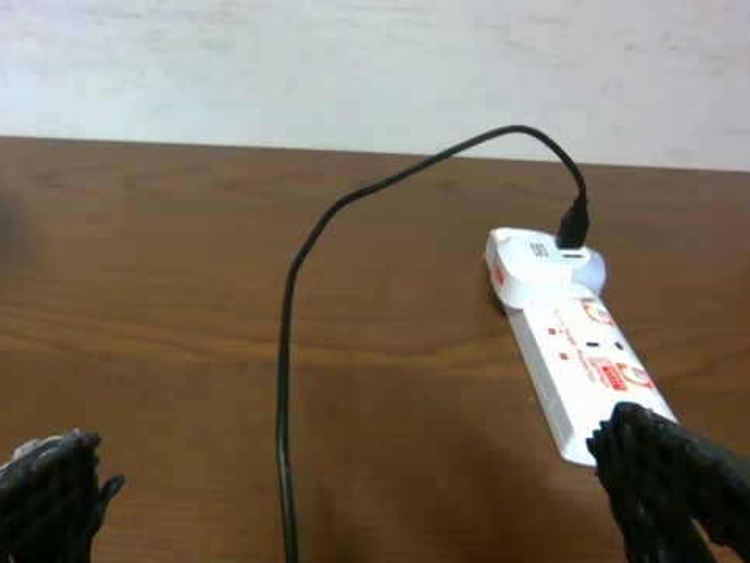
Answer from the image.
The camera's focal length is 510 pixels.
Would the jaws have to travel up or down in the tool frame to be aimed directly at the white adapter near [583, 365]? down
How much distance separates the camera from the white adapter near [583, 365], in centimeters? 28.5cm
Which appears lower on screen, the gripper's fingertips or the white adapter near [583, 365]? the gripper's fingertips
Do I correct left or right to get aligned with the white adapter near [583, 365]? right
